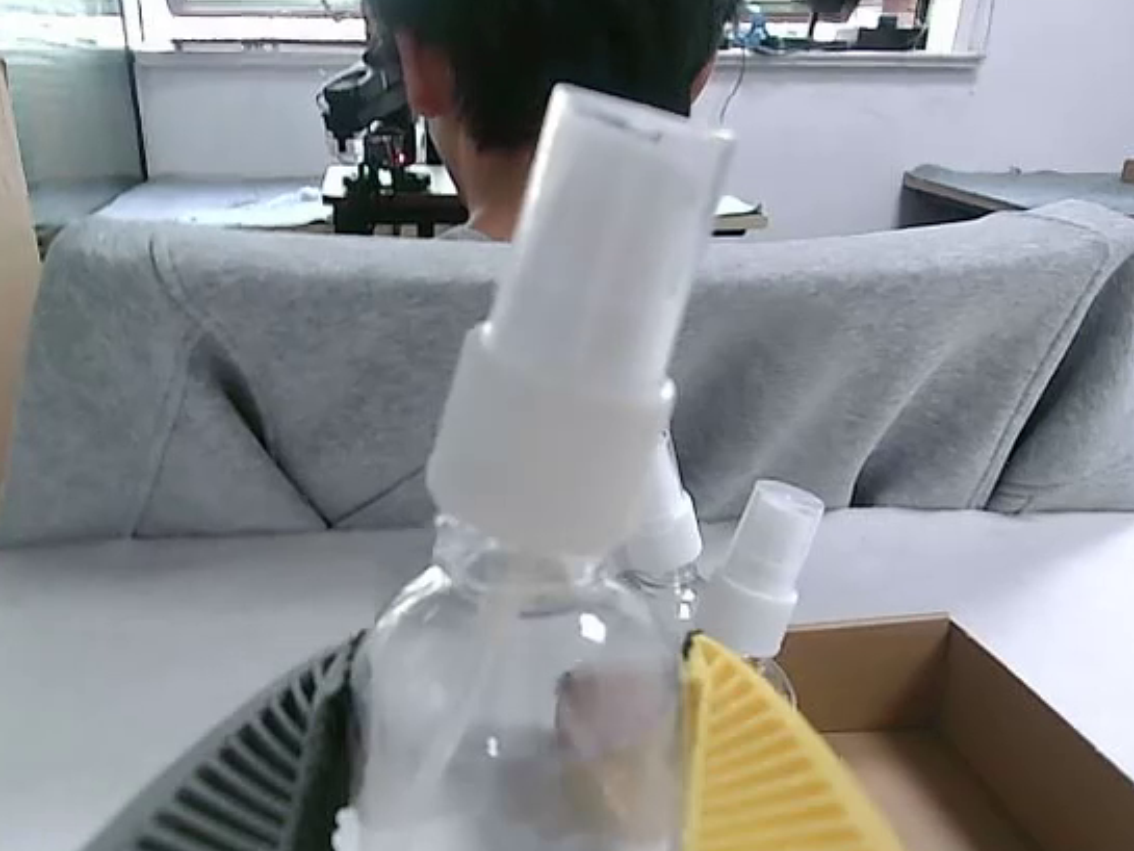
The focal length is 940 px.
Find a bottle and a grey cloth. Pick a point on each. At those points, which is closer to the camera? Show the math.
Bottle: pixel (750, 598), depth ≈ 24.3 cm
Grey cloth: pixel (227, 379), depth ≈ 38.8 cm
Comparison: 24.3 < 38.8
Answer: bottle
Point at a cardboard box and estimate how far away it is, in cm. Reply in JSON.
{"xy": [1012, 814], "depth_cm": 32.5}
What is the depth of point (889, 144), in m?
2.230
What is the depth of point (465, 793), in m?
0.107
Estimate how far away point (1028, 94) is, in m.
2.194
